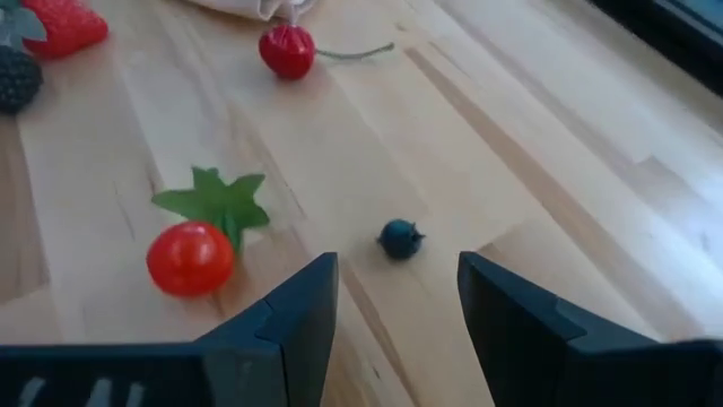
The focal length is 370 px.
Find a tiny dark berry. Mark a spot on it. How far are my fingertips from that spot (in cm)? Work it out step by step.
Where the fingertips would meet: pixel (405, 267), depth ≈ 10.9 cm
Tiny dark berry: pixel (400, 239), depth ≈ 13.7 cm
Ahead = object depth - fingertip depth = 13.7 - 10.9 = 2.8 cm
Right of the fingertips ≈ 0.1 cm
Down from the fingertips ≈ -0.6 cm
Distance = √(ahead² + right² + down²) = √(2.8² + 0.1² + (-0.6)²) = 2.9 cm
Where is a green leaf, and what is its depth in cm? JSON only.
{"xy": [215, 201], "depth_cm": 13.8}
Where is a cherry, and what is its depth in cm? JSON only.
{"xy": [287, 51], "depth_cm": 16.8}
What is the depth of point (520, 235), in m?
0.148
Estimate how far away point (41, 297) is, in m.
0.121
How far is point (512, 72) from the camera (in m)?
0.195
